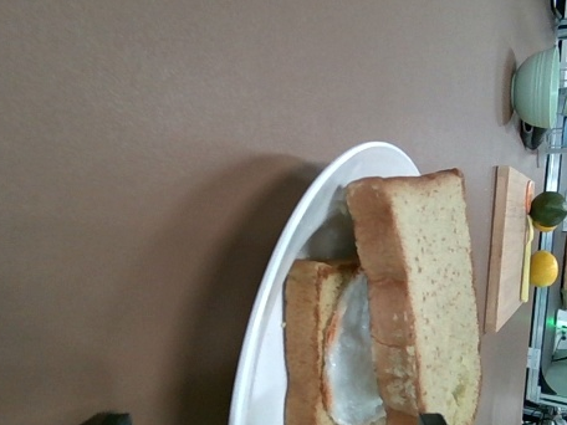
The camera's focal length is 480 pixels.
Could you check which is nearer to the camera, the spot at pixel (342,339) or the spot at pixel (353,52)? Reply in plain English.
Between the spot at pixel (342,339) and the spot at pixel (353,52), the lens is nearest to the spot at pixel (342,339).
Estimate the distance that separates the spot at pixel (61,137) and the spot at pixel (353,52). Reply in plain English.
The actual distance between the spot at pixel (61,137) and the spot at pixel (353,52) is close to 18.3 centimeters.
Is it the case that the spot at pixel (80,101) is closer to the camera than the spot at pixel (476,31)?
yes
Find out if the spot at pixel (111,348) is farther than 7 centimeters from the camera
yes
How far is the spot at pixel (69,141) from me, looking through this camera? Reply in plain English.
The spot at pixel (69,141) appears at a camera distance of 13.2 centimeters.
